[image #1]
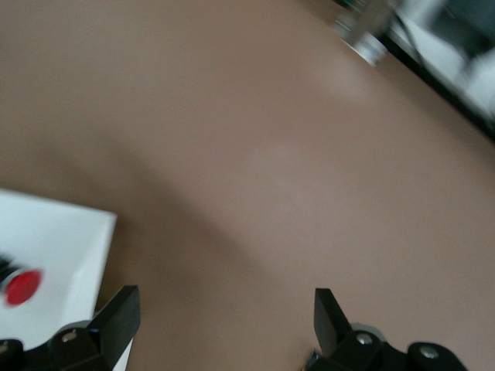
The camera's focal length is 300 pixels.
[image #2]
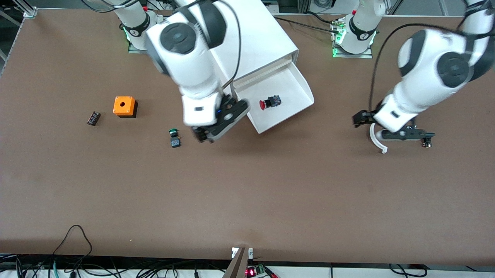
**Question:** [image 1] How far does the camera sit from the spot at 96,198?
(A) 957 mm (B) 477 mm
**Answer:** (B) 477 mm

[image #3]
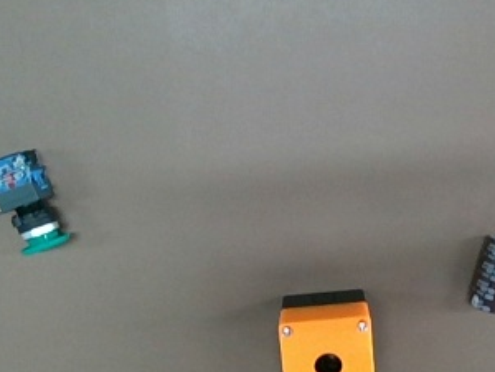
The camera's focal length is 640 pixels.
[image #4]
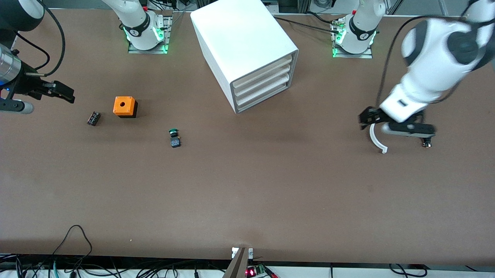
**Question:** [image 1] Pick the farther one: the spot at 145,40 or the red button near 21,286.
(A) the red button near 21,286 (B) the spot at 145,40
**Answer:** (B) the spot at 145,40

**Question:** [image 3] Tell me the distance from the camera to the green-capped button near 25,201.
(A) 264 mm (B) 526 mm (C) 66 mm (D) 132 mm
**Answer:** (B) 526 mm

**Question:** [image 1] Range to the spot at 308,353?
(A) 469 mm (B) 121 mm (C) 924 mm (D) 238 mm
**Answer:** (A) 469 mm

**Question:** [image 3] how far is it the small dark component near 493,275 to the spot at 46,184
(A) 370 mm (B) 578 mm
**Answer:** (A) 370 mm

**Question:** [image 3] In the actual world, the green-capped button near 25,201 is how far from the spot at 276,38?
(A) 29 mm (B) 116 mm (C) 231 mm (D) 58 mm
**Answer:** (C) 231 mm

